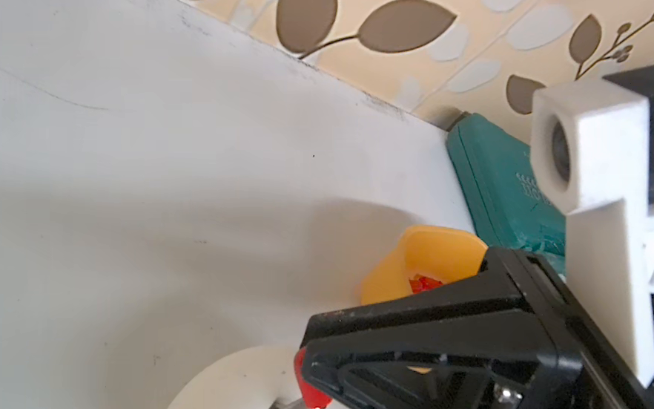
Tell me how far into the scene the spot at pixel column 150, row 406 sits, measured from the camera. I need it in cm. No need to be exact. 28 centimeters
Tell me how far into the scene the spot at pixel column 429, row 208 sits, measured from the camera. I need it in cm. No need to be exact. 58 centimeters
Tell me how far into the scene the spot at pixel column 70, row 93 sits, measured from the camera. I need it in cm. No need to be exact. 35 centimeters
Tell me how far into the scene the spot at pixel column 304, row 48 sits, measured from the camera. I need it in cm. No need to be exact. 57 centimeters
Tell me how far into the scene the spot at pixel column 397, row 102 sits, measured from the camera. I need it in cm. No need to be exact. 68 centimeters
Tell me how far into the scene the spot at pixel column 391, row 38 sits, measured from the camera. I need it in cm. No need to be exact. 59 centimeters
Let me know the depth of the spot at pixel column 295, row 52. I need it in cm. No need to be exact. 57 centimeters
